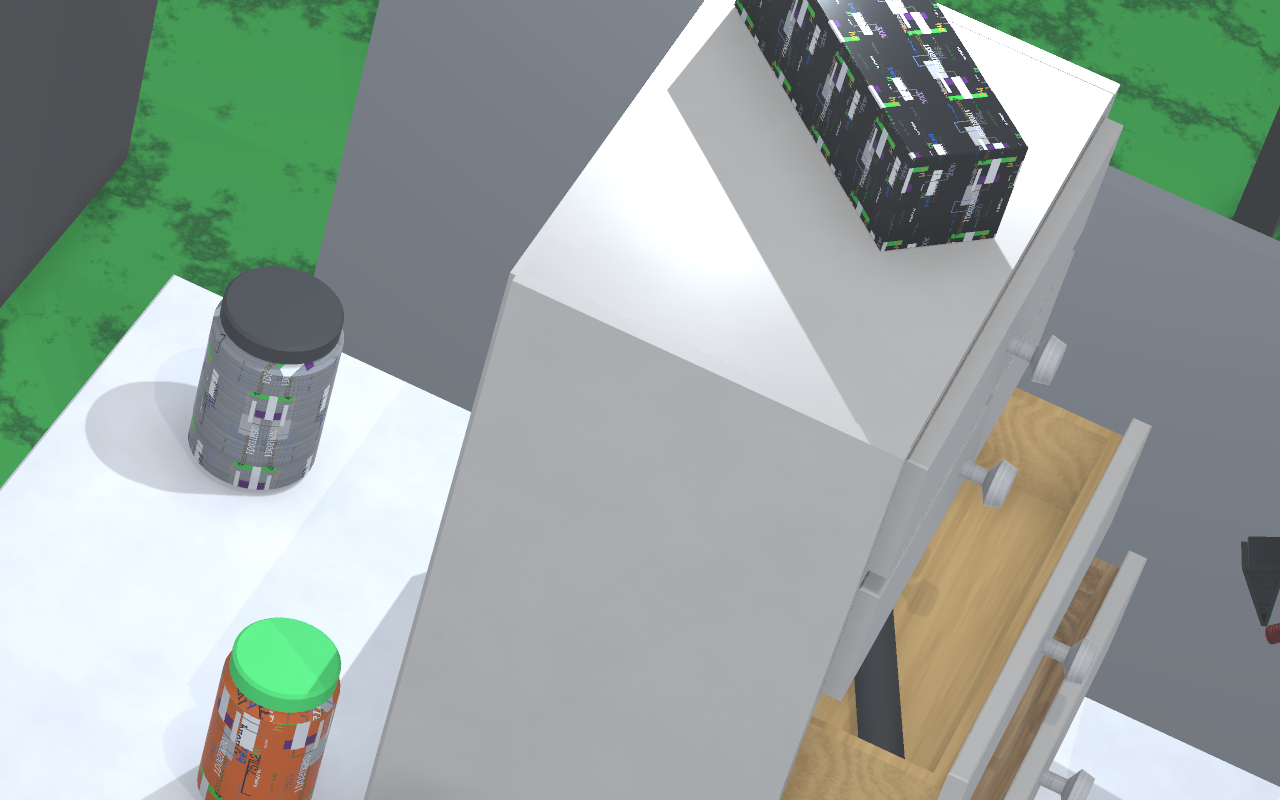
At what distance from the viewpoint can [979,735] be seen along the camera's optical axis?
2.498 meters

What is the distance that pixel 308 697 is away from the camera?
263.8cm

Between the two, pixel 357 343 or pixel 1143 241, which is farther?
pixel 357 343

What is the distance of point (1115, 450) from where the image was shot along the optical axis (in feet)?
8.885

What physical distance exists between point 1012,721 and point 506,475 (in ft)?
1.488

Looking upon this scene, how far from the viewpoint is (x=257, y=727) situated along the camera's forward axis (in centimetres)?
264.9

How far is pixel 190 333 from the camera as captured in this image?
300.1cm

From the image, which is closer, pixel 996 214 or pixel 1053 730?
pixel 996 214

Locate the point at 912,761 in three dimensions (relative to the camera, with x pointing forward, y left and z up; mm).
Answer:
(2586, -151, -201)

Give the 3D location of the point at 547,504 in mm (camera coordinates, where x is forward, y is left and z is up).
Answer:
(2449, 49, -55)

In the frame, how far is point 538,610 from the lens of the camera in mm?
2498

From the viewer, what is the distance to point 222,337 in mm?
2846

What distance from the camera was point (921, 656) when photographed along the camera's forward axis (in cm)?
264.6

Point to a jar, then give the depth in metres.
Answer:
(271,714), 2.644 metres

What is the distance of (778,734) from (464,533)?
0.199 meters

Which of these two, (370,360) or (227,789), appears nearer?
(227,789)

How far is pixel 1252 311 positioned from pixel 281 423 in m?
0.703

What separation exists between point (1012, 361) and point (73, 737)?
1.980 feet
